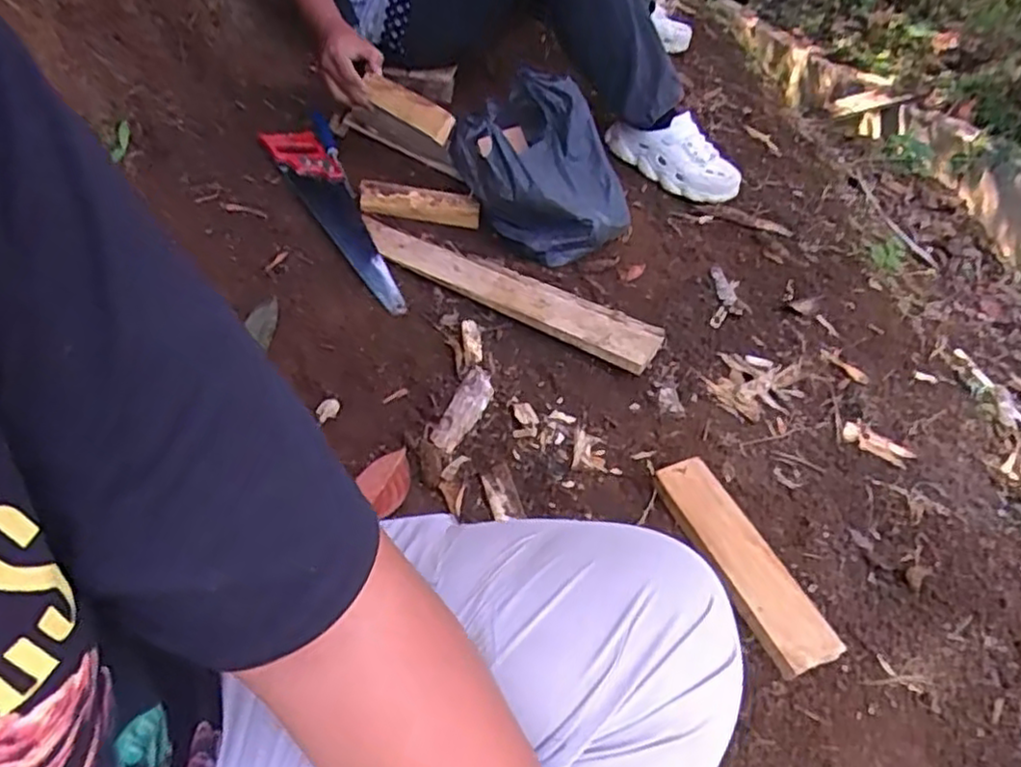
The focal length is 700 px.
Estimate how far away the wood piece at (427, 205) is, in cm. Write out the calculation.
Opposite edges: (359, 195), (479, 213)
Physical size ~ 20.0 cm
Apparent size = sqrt((479 - 359)**2 + (213 - 195)**2) = 121 px
Distance = focal length * physical size / apparent size = 700 * 20.0 / 121 = 115.7 cm
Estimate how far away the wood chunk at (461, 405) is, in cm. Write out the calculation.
Opposite edges: (487, 372), (439, 449)
Physical size ~ 10.9 cm
Apparent size = sqrt((487 - 439)**2 + (449 - 372)**2) = 91 px
Distance = focal length * physical size / apparent size = 700 * 10.9 / 91 = 83.8 cm
